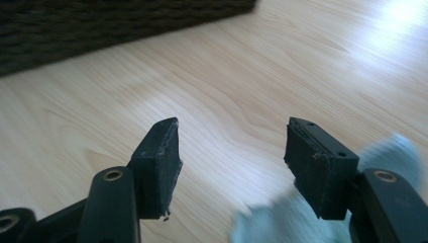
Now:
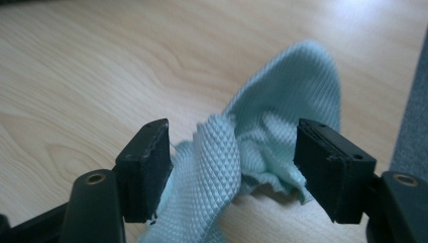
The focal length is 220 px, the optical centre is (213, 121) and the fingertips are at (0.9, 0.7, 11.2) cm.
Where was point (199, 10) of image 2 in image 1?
[263, 66]
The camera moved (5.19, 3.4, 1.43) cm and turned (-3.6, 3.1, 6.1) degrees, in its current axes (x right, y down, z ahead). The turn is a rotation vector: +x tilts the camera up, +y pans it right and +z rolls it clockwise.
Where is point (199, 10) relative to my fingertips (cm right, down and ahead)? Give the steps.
In image 1: (263, 66)
Lens distortion: small
Without the rotation = (263, 66) rotated by (3.6, -3.1, -6.1) degrees = (245, 47)
Parallax in x = 245 - 199 = 46 px
Pixels from centre = 245 - 213 = 32 px
Depth = (focal length * move right - pixels from centre * move ahead) / parallax = (220 * 5.19 - 32 * 1.43) / 46 = (1141.8 - 45.76) / 46 = 1096.04 / 46 = 23.8 cm
Right of the camera = (x - centre x) * depth / focal length = (199 - 213) * 23.8 / 220 = -1.5 cm
Down from the camera = (y - centre y) * depth / focal length = (10 - 121) * 23.8 / 220 = -12.0 cm
Offset = (right, down, depth) - fingertips = (-1.5, -12.0, 23.8) - (0.9, 0.7, 11.2) = (-2.4, -12.7, 12.6) cm
Is that point where the fingertips would close? no
